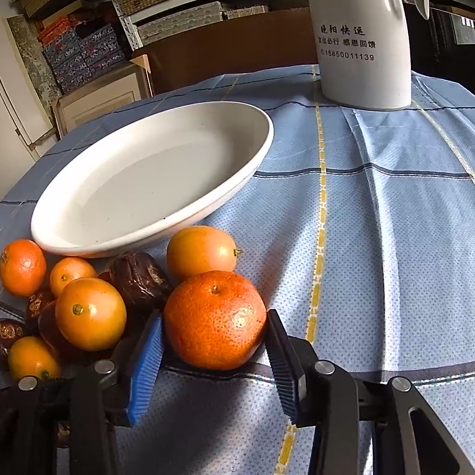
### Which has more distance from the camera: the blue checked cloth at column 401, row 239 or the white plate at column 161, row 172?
The white plate

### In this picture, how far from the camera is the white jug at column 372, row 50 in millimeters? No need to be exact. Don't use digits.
Two hundred nine millimetres

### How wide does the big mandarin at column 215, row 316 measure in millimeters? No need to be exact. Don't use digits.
Forty-three millimetres

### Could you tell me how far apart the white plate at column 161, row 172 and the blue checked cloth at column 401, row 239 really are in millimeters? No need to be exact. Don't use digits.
Two hundred twenty-four millimetres

